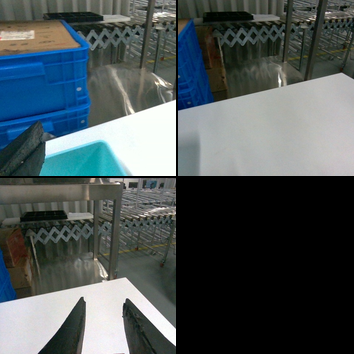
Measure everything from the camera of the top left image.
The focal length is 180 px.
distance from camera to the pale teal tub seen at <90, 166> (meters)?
The pale teal tub seen at <90, 166> sits about 0.300 meters away.

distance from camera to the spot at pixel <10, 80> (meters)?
The spot at pixel <10, 80> sits about 0.378 meters away.

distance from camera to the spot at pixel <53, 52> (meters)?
The spot at pixel <53, 52> sits about 0.372 meters away.

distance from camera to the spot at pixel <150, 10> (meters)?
The spot at pixel <150, 10> sits about 1.087 meters away.

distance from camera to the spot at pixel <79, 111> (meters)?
The spot at pixel <79, 111> sits about 0.467 meters away.

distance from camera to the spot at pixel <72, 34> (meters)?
The spot at pixel <72, 34> sits about 0.533 meters away.

